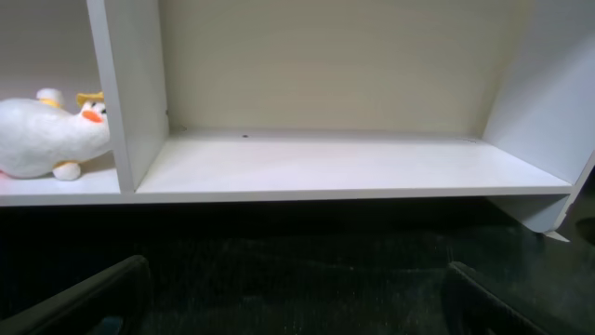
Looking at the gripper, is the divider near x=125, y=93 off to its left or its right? Going by the photo, left.
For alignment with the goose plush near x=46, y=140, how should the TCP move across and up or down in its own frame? Move 23.5 centimetres to the left and 3.4 centimetres down.
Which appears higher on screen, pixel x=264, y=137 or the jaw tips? Pixel x=264, y=137 is higher in the photo.
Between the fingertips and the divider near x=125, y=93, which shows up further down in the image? The fingertips are further down in the image.
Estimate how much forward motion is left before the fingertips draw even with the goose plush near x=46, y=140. Something like 18.2 centimetres.
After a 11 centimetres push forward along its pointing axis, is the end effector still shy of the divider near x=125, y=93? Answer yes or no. yes
